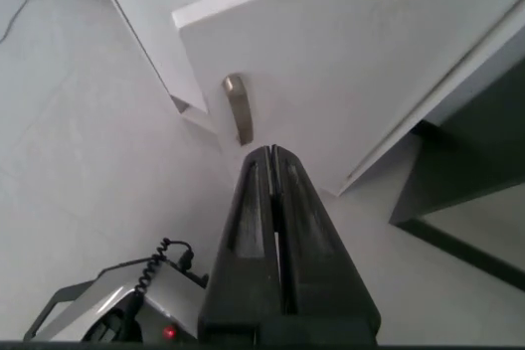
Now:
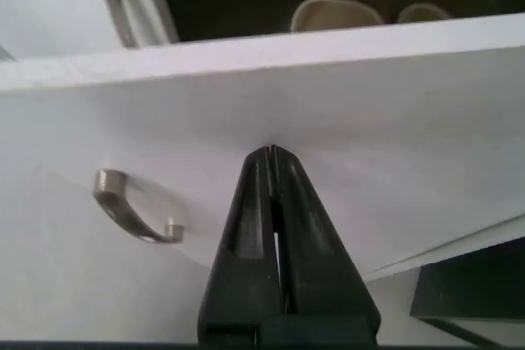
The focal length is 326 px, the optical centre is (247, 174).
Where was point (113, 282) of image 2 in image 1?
[135, 174]
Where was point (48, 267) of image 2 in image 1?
[78, 159]
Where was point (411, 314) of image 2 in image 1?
[391, 219]
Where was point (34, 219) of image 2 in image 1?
[65, 117]
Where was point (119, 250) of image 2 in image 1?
[141, 148]
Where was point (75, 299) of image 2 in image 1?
[102, 186]
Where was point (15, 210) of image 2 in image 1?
[48, 109]
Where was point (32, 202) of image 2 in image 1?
[63, 103]
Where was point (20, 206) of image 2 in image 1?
[52, 106]
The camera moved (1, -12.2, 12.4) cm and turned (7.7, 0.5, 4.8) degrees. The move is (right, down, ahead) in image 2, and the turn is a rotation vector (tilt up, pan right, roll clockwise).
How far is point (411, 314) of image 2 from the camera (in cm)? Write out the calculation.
Same point in image 1: (391, 219)
Lens distortion: small
With the camera's turn undone = (391, 219) rotated by (-7.7, -0.5, -4.8) degrees = (396, 252)
Disparity in y = 252 - 314 = -62 px
Pixels from centre = 252 - 174 = 78 px
Depth = (focal length * move down - pixels from centre * move ahead) / disparity = (326 * (-12.2) - 78 * 12.4) / (-62) = (-3977.2 - 967.2) / (-62) = -4944.4 / (-62) = 79.7 cm
